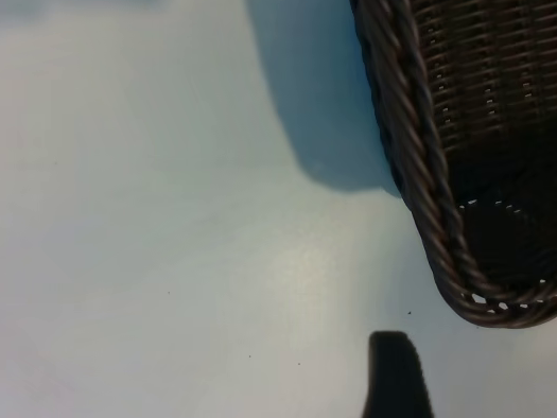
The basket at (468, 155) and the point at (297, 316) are 13cm apart.
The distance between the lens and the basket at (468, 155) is 29cm.
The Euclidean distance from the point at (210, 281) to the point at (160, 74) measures 11cm.
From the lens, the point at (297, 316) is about 31cm away.
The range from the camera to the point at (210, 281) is 29cm.
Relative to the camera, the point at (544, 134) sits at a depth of 29cm.
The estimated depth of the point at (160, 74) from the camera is 26cm.
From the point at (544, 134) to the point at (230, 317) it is 20cm.
